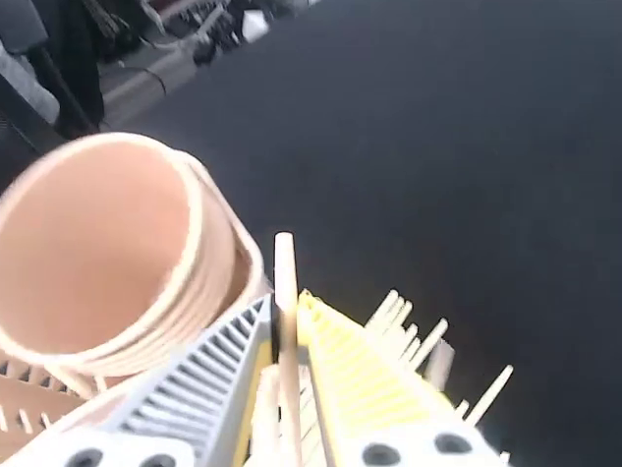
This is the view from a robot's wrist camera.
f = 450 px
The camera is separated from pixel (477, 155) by 14 inches.
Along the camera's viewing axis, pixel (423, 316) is 12 inches out.
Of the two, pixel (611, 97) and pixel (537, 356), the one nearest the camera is pixel (537, 356).
